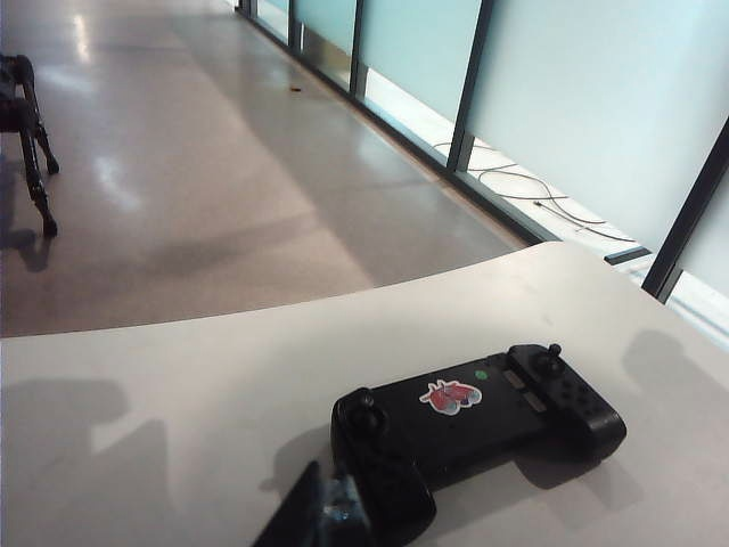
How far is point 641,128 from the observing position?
5.174 feet

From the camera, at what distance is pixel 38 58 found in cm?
319.0

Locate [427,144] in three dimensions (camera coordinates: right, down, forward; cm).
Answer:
(27.6, -67.8, 268.3)

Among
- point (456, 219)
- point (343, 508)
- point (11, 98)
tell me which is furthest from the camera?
point (456, 219)

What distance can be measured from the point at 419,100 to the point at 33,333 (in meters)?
2.00

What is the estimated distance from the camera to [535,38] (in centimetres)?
188.8

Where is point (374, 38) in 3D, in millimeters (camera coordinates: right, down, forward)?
(-2, -1320, 2894)

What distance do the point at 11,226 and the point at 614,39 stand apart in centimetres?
206.3

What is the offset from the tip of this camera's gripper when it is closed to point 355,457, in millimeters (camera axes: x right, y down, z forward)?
(-3, 84, 251)

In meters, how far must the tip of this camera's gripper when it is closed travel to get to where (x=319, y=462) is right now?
0.31

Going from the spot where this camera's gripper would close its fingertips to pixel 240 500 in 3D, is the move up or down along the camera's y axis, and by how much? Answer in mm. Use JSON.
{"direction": "down", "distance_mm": 115}

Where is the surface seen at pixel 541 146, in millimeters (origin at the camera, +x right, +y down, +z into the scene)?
(630, -484, 1955)

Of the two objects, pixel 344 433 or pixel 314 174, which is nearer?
pixel 344 433

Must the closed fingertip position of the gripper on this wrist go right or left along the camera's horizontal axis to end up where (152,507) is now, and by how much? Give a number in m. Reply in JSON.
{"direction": "left", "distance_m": 0.136}

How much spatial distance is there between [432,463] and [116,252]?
1.64m

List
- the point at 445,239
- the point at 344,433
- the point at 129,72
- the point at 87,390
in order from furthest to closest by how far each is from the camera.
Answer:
the point at 129,72 → the point at 445,239 → the point at 87,390 → the point at 344,433

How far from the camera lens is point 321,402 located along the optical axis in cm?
42.7

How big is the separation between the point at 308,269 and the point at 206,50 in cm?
275.3

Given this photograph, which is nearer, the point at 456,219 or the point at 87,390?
the point at 87,390

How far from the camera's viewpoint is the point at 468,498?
14.81 inches

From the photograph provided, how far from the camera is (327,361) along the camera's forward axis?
46.5 cm

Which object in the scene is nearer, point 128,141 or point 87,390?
point 87,390

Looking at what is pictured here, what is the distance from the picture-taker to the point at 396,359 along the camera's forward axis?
47.9 cm

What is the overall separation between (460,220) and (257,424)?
186.9 centimetres

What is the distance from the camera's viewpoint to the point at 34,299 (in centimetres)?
149.2

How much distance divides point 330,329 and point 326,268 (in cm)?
129.2

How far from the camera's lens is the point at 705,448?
0.44m
